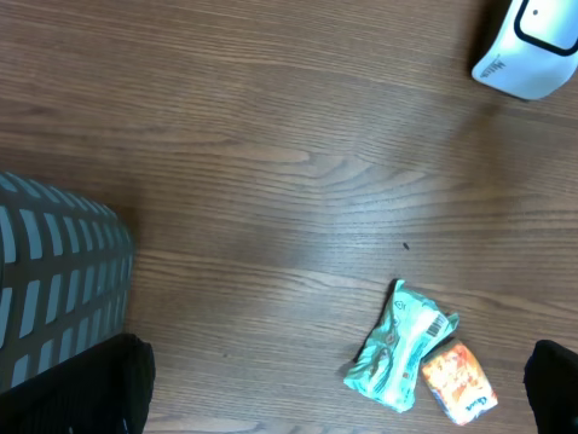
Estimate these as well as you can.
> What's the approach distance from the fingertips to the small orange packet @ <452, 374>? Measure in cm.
around 22.1 cm
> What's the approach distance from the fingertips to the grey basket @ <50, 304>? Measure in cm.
around 9.4 cm
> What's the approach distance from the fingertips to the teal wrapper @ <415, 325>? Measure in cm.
around 23.8 cm
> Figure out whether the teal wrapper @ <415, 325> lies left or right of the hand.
right
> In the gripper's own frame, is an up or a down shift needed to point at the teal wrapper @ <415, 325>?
down
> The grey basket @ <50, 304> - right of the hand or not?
no
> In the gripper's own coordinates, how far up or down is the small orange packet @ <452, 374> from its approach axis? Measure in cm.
24.8 cm down
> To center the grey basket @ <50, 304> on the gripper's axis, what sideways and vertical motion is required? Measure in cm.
15.1 cm to the left; 5.9 cm down
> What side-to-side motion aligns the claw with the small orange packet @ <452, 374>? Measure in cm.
12.0 cm to the right
